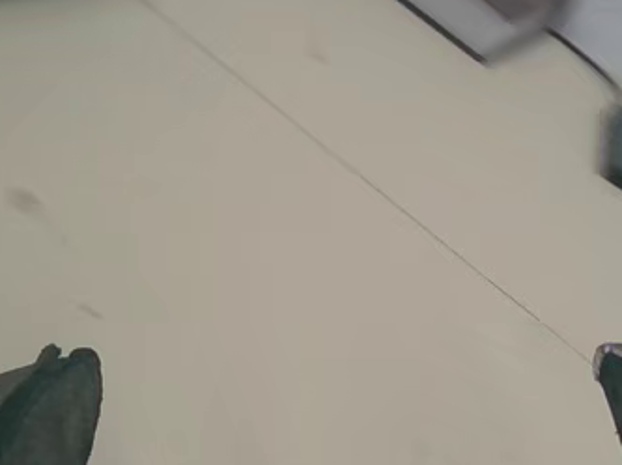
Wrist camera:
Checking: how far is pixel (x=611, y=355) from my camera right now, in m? 0.097 m
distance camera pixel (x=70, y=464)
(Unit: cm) 8.6 cm
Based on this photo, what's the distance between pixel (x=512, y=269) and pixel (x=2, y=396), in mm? 308 mm
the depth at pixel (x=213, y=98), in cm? 35.1 cm
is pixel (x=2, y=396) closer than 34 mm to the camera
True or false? false
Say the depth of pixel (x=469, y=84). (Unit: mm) 495 mm
